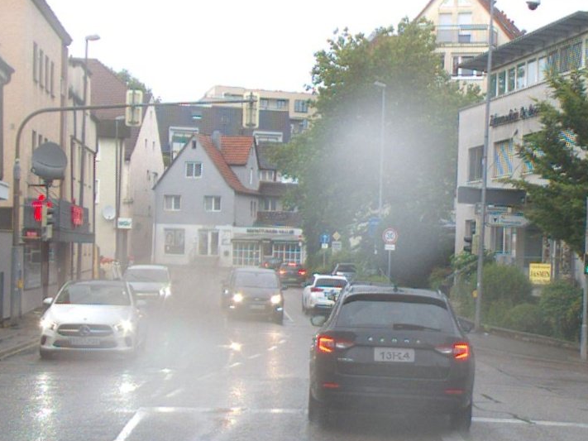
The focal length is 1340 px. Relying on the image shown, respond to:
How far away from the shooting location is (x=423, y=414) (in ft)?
43.3

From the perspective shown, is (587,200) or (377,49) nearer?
(587,200)

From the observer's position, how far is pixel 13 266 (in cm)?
4177

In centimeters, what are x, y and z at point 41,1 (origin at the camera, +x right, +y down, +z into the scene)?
(-808, -669, 4403)

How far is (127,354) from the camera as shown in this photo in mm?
26001

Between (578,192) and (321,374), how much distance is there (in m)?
25.8

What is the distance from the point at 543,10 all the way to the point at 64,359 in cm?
1096

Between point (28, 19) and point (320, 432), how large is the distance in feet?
101

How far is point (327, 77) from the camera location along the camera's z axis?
231 ft

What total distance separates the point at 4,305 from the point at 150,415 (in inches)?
940

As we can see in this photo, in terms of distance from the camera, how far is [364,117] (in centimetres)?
7019

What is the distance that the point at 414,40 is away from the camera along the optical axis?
70.7 m

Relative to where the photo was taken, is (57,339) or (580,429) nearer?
(580,429)

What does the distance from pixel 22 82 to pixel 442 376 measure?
1211 inches

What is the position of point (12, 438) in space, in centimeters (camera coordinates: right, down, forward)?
(-271, 202, 1306)

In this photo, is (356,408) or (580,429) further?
(580,429)

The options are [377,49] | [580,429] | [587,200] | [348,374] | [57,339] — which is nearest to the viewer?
[348,374]

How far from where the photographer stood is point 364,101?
228 feet

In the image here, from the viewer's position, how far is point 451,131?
69913 millimetres

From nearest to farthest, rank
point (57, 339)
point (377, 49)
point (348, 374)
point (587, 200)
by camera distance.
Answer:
1. point (348, 374)
2. point (57, 339)
3. point (587, 200)
4. point (377, 49)

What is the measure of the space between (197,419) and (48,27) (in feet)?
112

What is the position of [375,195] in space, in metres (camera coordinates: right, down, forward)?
(4.32, -1.24, 70.46)

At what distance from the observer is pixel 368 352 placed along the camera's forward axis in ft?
43.3
